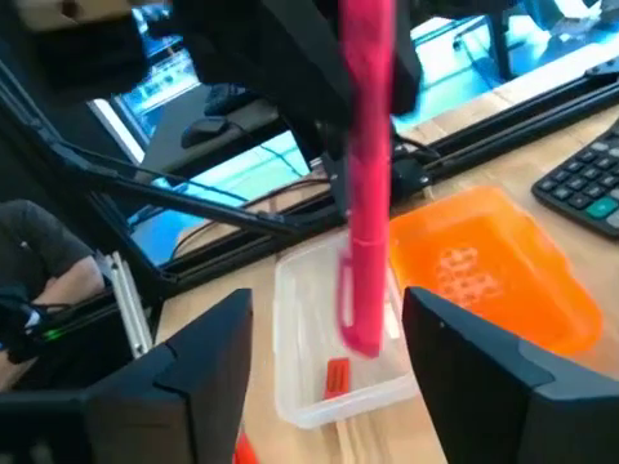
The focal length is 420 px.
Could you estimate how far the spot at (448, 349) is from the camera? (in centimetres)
8.2 cm

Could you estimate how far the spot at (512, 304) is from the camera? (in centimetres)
37.8 cm

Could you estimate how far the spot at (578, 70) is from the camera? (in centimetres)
61.5 cm

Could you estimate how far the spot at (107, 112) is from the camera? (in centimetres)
292.6 cm

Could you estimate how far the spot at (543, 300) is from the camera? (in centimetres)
36.7 cm

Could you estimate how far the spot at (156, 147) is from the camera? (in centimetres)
99.3 cm

